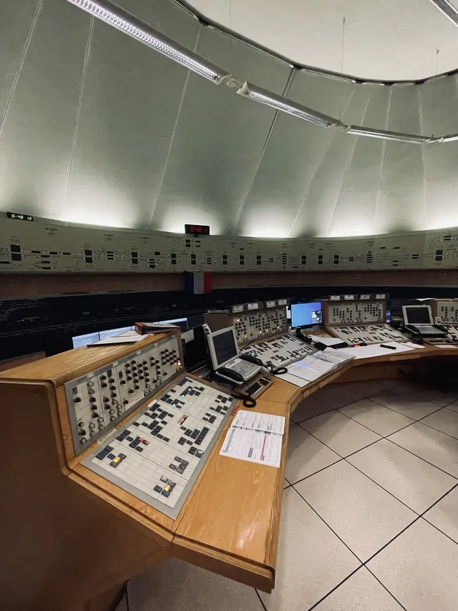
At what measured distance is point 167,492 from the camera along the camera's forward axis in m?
0.84

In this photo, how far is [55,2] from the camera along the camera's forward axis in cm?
204

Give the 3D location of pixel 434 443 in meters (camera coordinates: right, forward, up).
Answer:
(1.92, 2.29, -1.29)

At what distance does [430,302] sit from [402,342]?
1.05 metres

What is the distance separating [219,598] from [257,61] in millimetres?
4695

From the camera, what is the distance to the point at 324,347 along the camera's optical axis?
2.54 m

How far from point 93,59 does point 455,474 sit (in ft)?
16.0

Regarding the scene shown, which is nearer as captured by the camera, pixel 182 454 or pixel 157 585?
pixel 182 454

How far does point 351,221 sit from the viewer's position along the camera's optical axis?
4496mm

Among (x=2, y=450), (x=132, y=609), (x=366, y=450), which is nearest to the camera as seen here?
(x=2, y=450)

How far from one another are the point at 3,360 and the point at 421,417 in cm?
469

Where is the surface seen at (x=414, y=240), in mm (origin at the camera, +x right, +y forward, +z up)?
(3047, 4027, 1064)

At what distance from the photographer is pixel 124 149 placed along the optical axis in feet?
9.62

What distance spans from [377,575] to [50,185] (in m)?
4.25

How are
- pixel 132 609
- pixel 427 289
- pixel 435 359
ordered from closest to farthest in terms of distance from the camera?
pixel 132 609 → pixel 435 359 → pixel 427 289

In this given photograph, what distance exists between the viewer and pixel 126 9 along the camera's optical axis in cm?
227

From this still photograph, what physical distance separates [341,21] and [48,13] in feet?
8.94

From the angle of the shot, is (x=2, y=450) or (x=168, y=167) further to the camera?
(x=168, y=167)

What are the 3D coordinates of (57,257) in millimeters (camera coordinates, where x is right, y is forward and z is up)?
(-2008, 2877, 561)

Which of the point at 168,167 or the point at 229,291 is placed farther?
the point at 229,291

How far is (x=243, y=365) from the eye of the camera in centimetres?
182

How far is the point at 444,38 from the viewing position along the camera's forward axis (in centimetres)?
269

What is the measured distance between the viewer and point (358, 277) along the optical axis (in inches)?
185
